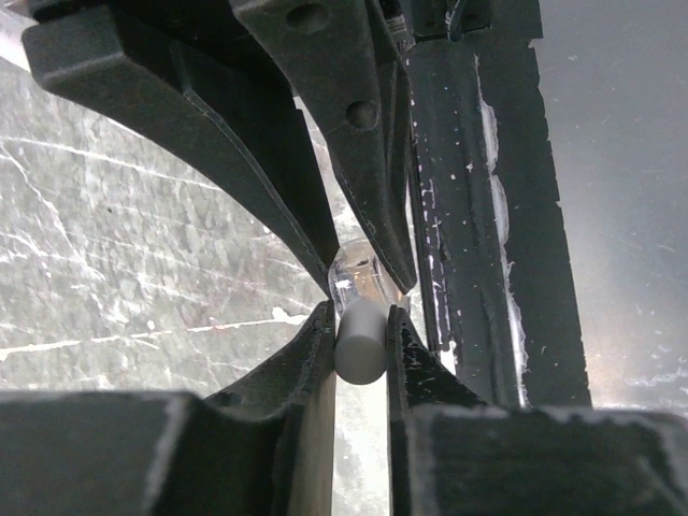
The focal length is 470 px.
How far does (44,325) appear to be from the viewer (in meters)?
0.476

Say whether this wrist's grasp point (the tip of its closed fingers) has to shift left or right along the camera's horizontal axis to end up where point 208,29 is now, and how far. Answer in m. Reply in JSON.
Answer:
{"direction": "left", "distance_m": 0.037}

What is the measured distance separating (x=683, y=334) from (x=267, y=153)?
0.376m

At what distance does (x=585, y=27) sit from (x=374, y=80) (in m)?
0.382

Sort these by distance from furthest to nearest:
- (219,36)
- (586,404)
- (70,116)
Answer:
(70,116)
(586,404)
(219,36)

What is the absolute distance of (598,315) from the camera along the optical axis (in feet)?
1.188

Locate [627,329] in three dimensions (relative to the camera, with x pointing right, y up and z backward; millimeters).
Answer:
(231, -58, -356)

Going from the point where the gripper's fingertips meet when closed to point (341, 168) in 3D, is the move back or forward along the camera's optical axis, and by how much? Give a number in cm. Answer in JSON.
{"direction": "back", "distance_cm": 2.2}

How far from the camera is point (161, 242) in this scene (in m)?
0.457

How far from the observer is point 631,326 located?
356 mm

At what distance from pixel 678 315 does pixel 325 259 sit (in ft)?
1.112

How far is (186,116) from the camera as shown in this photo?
110mm

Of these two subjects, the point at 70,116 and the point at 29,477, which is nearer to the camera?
the point at 29,477

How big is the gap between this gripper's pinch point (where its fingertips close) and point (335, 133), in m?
0.060

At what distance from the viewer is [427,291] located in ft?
1.304

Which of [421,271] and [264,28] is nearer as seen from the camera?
[264,28]

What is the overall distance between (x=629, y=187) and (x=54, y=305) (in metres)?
0.541

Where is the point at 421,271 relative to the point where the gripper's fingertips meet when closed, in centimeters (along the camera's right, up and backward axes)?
(6.0, 0.7, -25.1)

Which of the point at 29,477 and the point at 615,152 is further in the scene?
the point at 615,152

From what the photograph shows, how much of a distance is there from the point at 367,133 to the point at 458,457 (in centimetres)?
9.7

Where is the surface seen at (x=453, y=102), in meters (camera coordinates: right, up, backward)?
(0.097, 0.138, -0.405)

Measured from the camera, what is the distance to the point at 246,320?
431mm

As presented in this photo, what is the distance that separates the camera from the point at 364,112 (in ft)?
0.375

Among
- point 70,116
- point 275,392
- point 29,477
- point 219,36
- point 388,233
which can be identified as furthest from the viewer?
point 70,116

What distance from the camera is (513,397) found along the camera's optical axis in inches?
14.60

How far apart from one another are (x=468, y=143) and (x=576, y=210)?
0.108 m

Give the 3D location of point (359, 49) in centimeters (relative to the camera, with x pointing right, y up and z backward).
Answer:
(0.3, 4.2, -9.5)
